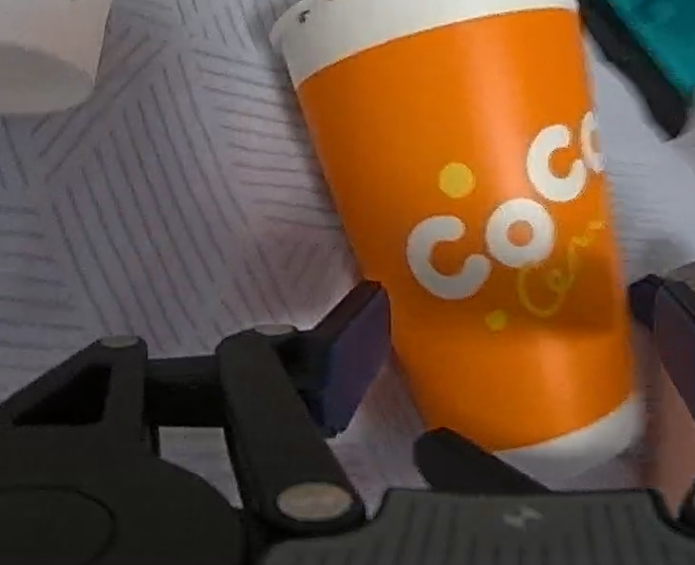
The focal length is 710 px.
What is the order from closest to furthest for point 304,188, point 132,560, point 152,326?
point 132,560, point 152,326, point 304,188

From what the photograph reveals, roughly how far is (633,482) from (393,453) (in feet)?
0.399

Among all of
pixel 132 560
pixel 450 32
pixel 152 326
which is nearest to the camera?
pixel 132 560

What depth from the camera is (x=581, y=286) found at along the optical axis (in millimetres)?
164

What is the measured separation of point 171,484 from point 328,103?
11.6 cm

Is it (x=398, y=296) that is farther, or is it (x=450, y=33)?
(x=398, y=296)

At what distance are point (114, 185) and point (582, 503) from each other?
0.140 metres

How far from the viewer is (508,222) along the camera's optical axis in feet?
0.515

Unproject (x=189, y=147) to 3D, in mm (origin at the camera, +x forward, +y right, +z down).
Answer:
(184, -43, -34)

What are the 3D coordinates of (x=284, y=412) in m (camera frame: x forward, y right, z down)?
(0.088, -0.008, 0.016)

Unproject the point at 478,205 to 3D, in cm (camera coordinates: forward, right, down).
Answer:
(15.6, 2.9, -1.7)

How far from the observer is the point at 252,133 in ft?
0.642

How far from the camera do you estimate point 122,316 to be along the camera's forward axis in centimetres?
16.6

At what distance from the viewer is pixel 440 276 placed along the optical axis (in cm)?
16.5

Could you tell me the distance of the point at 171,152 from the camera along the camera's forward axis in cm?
18.0

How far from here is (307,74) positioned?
0.170m

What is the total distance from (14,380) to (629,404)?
0.503 feet

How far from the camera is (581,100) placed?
15.9 centimetres

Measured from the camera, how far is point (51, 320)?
0.155m

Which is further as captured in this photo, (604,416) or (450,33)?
(604,416)

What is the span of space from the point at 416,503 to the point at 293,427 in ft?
0.072

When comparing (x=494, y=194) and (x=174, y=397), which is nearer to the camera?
(x=174, y=397)

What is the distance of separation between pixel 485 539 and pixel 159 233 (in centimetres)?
13.4
